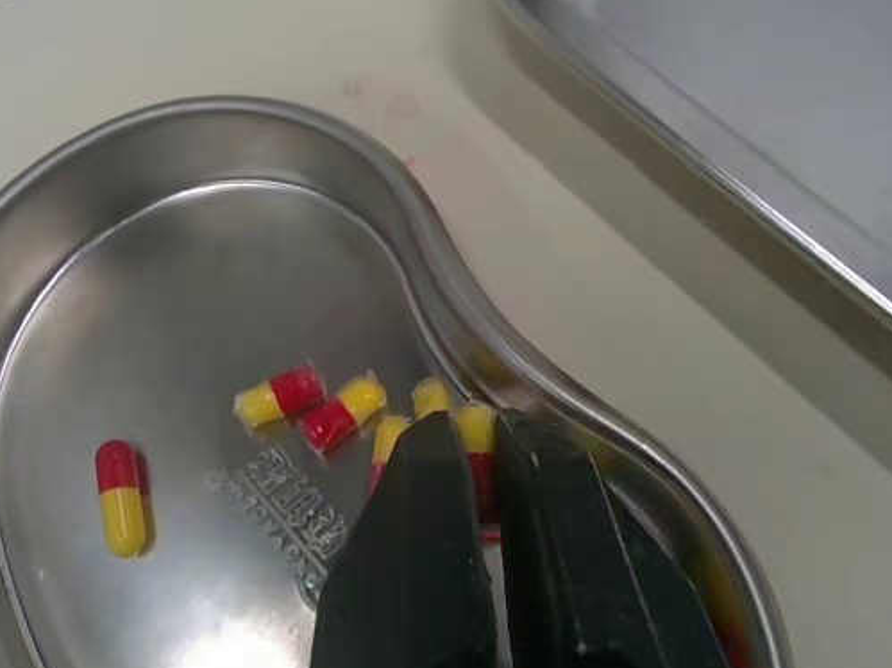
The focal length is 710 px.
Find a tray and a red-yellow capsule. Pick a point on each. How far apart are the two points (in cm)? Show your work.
Tray: pixel (206, 245), depth ~ 16.2 cm
Red-yellow capsule: pixel (118, 474), depth ~ 14.0 cm
Gap in the image plane ~ 5.1 cm
Depth gap = 16.2 - 14.0 = 2.2 cm
Distance = sqrt(gap in the image plane**2 + depth gap**2) = sqrt(5.1**2 + 2.2**2) = 5.6 cm
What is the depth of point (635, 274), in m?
0.157
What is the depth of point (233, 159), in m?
0.162
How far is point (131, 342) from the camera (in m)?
0.155
